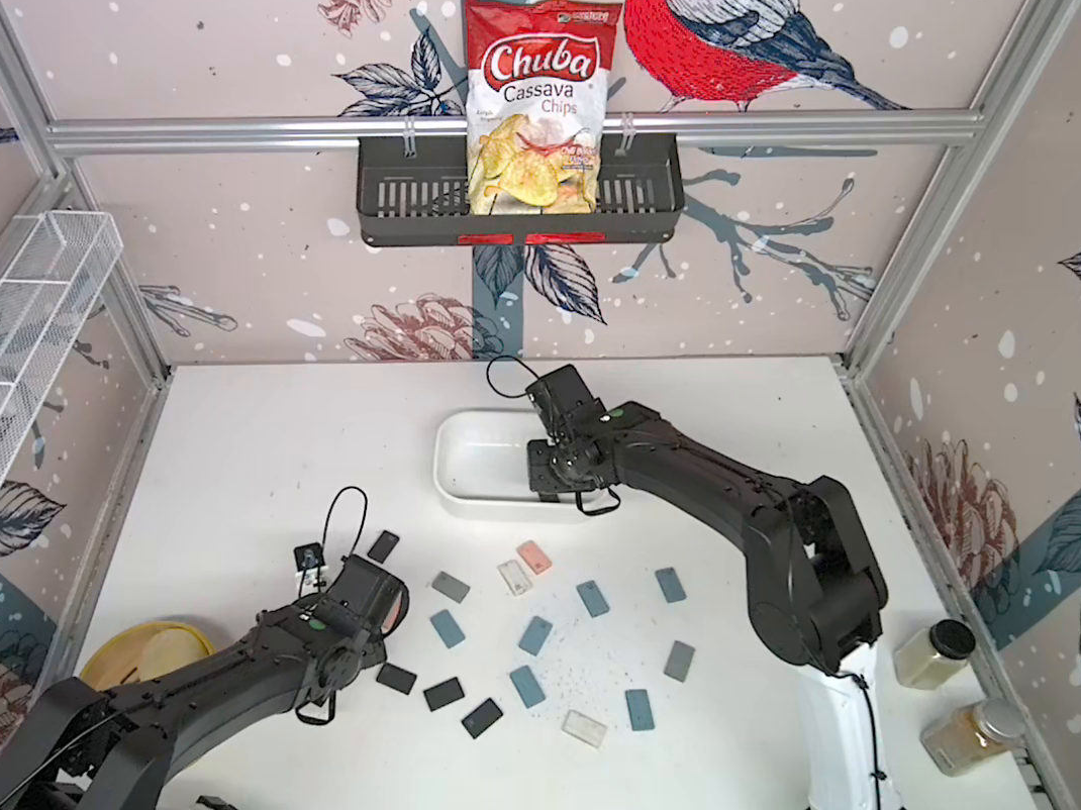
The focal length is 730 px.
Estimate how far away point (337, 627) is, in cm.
70.2
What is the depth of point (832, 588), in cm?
57.3
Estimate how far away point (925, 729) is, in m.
0.851
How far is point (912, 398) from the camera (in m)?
1.130
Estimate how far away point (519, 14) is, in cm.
85.6
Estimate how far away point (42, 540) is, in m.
0.963
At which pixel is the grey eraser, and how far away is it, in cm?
(451, 587), 96.9 cm
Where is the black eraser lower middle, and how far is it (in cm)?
(437, 697), 87.3 cm
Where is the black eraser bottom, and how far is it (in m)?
(478, 720), 0.856 m
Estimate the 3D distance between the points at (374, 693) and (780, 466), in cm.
67.6
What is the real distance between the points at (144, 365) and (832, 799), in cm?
113.1
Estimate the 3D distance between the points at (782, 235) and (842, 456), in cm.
34.8
